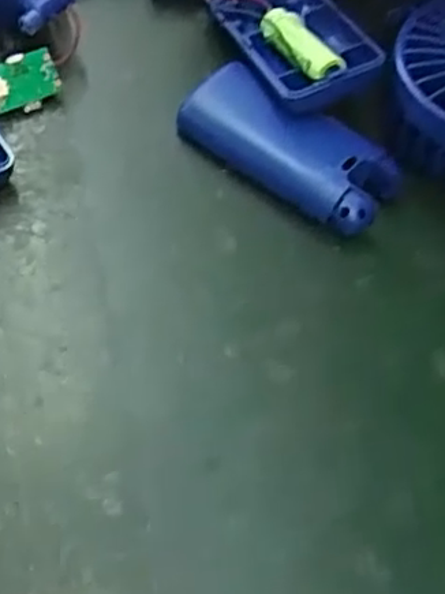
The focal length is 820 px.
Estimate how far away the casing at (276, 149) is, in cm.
34.6
